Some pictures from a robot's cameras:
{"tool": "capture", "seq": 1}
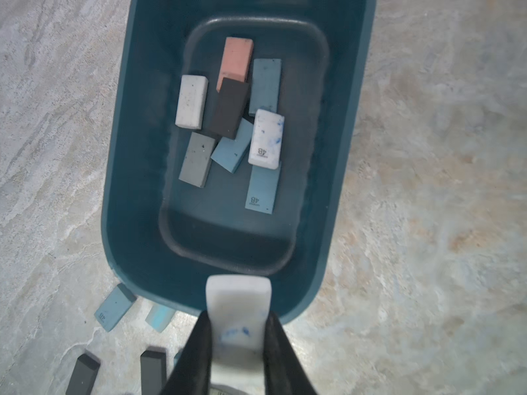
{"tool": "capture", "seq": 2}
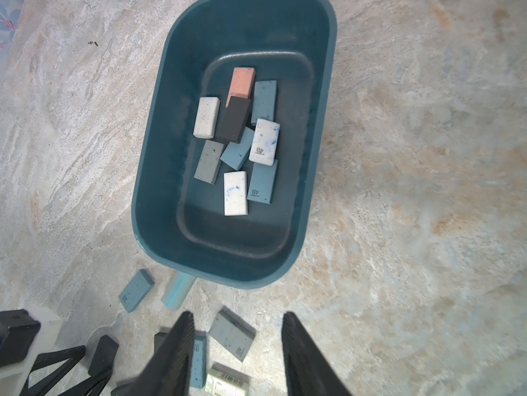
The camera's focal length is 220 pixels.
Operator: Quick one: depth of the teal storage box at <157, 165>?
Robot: roughly 22.1 centimetres
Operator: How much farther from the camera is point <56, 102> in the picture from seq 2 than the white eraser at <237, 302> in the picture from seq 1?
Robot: 24.9 centimetres
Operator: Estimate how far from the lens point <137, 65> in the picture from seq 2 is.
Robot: roughly 30.4 centimetres
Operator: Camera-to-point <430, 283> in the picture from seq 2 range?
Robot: roughly 20.8 centimetres
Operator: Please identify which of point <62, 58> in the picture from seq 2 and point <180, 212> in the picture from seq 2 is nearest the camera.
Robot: point <180, 212> in the picture from seq 2
